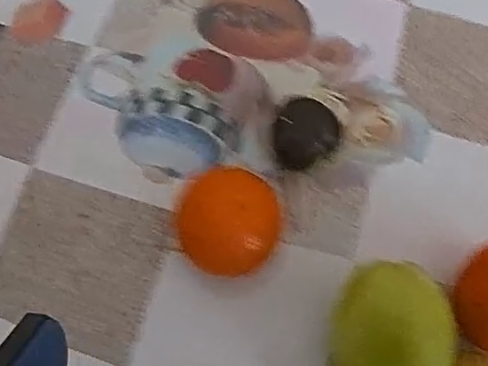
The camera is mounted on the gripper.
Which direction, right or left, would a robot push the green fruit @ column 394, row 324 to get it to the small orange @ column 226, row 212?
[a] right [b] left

b

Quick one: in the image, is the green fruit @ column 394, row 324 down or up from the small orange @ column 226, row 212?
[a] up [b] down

b

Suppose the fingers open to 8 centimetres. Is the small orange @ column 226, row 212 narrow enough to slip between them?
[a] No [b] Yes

b

